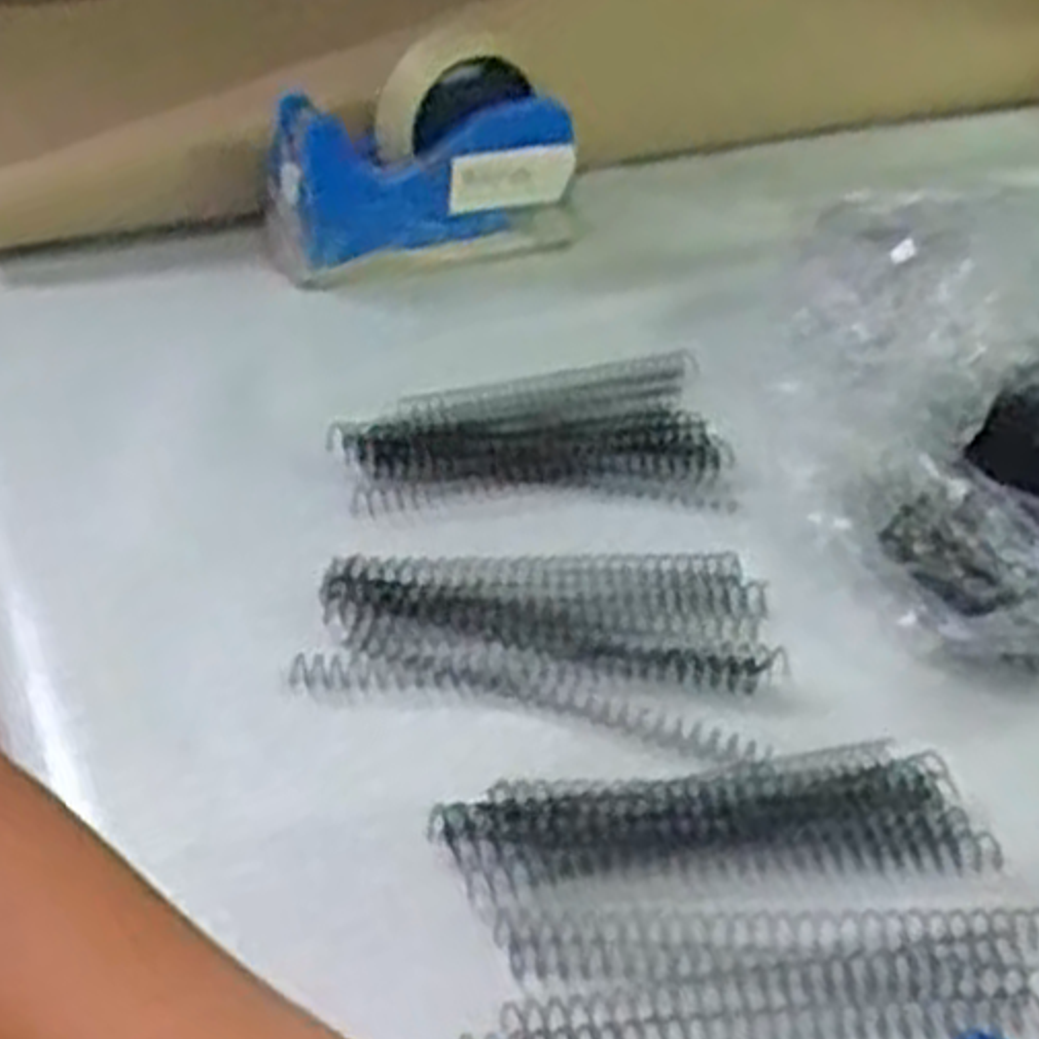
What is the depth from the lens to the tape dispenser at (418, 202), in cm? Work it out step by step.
Edge pixels: (266, 190), (577, 139)
True span across the line of sight: about 16.2 cm
Span in pixels = sqrt((577 - 266)^2 + (190 - 139)^2) = 315 px
Focal length: about 1640 px
Depth = focal length * true span / span in pixels = 1640 * 16.2 / 315 = 84.3 cm
